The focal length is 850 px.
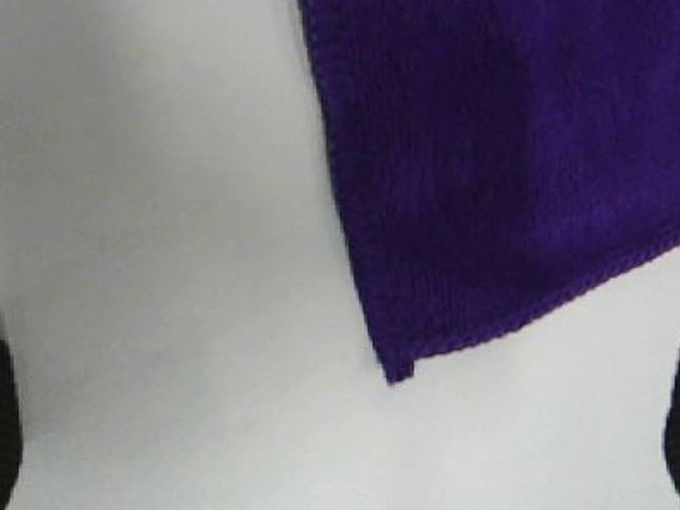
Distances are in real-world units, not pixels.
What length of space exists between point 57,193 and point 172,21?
2.9cm

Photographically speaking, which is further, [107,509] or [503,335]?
[503,335]

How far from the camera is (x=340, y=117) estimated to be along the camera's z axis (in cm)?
13.1

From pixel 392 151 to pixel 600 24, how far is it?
0.05 metres

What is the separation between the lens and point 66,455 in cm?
12.9

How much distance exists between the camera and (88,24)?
0.366ft

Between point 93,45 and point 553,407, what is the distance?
11.3 centimetres

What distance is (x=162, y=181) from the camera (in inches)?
4.83

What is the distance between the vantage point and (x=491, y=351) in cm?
16.1

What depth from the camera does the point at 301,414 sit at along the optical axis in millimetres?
146

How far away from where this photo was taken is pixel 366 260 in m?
0.14

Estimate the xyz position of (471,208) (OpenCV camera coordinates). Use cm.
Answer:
(2.3, -0.8, 14.7)

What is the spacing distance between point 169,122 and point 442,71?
4.5 centimetres

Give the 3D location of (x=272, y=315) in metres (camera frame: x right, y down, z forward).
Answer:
(-0.011, 0.010, 0.138)

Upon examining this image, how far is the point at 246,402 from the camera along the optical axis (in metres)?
0.14

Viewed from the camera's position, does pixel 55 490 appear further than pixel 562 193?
No

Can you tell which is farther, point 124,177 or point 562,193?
point 562,193

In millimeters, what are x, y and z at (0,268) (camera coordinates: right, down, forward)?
(-46, 2, 117)

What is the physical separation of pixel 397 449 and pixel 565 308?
4.2 centimetres

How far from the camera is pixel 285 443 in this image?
147 mm

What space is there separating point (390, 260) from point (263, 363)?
1.06 inches
